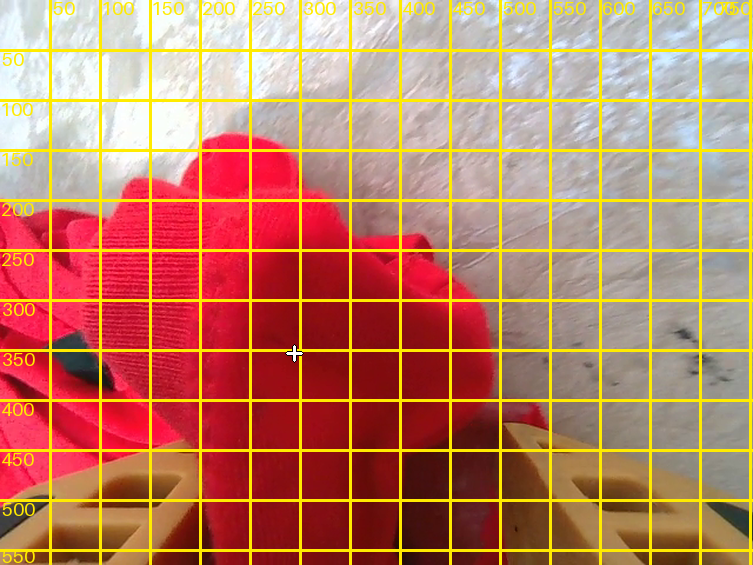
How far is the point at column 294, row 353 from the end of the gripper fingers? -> 1.7 in
